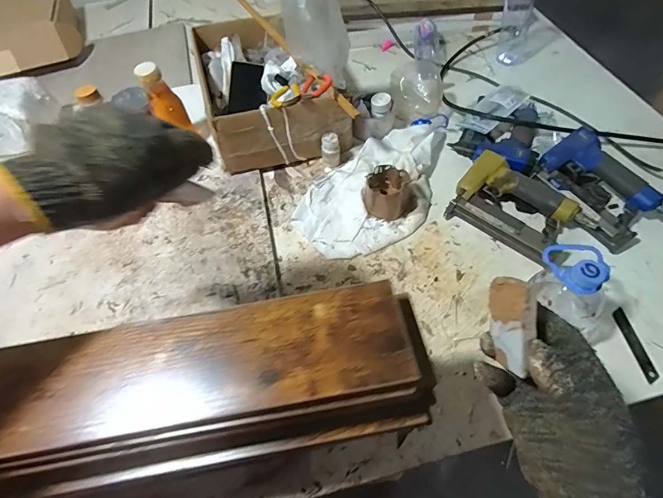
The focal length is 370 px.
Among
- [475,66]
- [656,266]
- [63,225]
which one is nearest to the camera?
[63,225]

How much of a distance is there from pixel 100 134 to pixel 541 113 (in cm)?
79.6

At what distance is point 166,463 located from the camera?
1.010 feet

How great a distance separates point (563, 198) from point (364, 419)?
1.580 feet

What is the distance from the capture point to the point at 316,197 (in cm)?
67.5

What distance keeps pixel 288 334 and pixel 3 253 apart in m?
0.603

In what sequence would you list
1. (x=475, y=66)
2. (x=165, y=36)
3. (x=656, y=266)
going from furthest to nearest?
(x=165, y=36)
(x=475, y=66)
(x=656, y=266)

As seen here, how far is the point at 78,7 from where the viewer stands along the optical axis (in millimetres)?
1118

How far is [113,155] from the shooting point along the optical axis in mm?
268

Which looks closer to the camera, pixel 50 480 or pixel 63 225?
pixel 63 225

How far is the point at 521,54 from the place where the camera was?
0.892 meters

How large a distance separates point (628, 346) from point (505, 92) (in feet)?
1.690

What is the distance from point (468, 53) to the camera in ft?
2.939

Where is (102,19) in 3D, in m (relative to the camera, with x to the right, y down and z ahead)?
(-0.696, -0.698, 1.135)

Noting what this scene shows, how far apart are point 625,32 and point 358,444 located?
2287 millimetres

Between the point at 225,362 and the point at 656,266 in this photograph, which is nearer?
the point at 225,362

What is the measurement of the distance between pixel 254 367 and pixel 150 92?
58.2cm

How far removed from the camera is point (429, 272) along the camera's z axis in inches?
22.70

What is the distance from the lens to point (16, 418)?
275 millimetres

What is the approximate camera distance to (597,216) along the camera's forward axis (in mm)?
578

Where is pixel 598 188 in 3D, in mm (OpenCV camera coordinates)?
(457, -104, 640)

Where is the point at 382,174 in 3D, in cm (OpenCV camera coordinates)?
(8.8, -12.7, 64.1)

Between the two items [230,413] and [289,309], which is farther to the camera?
[289,309]
